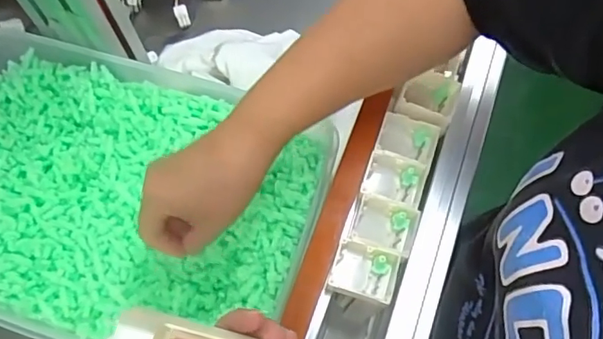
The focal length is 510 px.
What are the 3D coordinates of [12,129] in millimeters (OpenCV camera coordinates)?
(-274, -38, 486)

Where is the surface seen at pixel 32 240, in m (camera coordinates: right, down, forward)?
(-0.229, 0.061, 0.437)

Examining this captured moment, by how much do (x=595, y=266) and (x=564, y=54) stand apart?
4.67 inches

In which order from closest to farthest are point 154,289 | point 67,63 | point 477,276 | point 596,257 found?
point 596,257 → point 477,276 → point 154,289 → point 67,63

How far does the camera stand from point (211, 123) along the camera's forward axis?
18.39 inches

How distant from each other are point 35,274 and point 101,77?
0.19 metres

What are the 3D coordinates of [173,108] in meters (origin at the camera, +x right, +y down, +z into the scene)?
(-0.121, -0.057, 0.483)

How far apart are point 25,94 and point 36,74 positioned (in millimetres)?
22

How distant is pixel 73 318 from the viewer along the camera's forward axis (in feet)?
1.41

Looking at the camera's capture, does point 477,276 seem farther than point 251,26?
No

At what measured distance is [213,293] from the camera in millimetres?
451

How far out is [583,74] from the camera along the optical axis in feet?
0.92

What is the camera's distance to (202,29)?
632mm

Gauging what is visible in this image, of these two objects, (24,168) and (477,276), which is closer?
(477,276)

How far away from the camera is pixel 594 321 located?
0.21 metres

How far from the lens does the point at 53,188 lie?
46.3 centimetres

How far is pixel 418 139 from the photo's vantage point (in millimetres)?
401

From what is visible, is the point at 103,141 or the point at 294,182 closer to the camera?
the point at 294,182

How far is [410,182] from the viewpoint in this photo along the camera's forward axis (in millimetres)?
386

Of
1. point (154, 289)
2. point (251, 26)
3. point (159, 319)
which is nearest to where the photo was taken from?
point (159, 319)

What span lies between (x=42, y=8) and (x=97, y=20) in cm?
5.0

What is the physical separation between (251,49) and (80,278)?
10.98 inches

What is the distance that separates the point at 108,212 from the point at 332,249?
21.1cm
